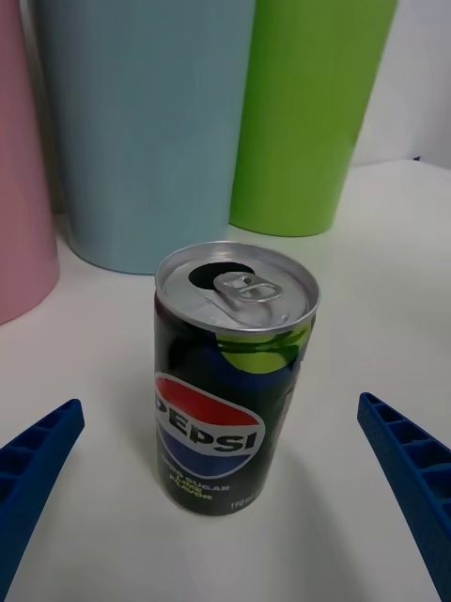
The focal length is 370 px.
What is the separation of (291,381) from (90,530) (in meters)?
0.102

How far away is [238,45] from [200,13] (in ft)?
0.125

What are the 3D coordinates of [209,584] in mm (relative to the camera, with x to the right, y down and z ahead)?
(-5, 103, 134)

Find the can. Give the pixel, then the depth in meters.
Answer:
[234, 374], 0.106 meters

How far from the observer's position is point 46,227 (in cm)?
26.0

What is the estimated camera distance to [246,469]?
13.7 centimetres

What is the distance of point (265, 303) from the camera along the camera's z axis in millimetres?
111

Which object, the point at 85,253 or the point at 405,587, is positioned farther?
the point at 85,253

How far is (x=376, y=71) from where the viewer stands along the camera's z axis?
0.335 meters

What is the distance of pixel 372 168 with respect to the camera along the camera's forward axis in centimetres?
67.5

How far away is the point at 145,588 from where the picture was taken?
131mm

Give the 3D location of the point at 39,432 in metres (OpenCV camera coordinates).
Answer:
(-0.063, 0.044, 0.125)

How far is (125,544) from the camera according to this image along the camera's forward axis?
142 millimetres

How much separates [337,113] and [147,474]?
1.081ft

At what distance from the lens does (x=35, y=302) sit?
25.9 centimetres

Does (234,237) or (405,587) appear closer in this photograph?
(405,587)

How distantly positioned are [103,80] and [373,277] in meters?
0.267

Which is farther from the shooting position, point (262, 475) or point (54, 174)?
point (54, 174)
